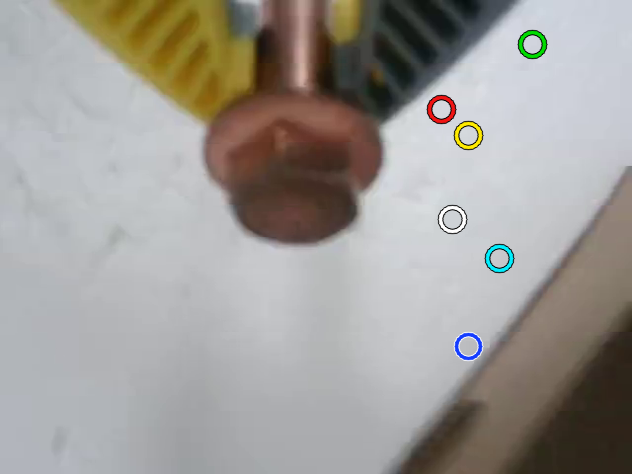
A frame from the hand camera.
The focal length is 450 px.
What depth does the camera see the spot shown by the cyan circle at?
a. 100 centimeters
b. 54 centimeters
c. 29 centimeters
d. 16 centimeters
d

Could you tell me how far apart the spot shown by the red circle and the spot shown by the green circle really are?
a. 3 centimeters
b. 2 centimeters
a

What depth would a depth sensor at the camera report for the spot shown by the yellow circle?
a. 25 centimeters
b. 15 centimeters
b

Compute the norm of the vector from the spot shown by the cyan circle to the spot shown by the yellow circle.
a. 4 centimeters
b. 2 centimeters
a

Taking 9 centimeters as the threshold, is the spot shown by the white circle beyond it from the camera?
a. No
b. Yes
b

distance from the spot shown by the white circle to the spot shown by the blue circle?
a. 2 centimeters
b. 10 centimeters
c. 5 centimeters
c

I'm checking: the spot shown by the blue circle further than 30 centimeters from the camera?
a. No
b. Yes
a

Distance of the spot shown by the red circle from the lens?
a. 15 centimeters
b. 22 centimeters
a

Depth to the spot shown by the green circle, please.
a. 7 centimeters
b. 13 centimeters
b

